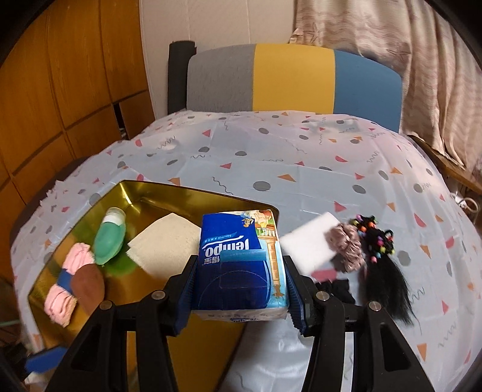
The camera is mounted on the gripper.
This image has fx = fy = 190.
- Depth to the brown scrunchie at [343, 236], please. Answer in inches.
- about 7.6 inches
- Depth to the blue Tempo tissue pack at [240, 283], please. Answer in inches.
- about 3.7 inches
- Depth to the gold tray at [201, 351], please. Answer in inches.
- about 5.5 inches
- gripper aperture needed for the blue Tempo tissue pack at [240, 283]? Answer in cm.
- about 5.0 centimetres
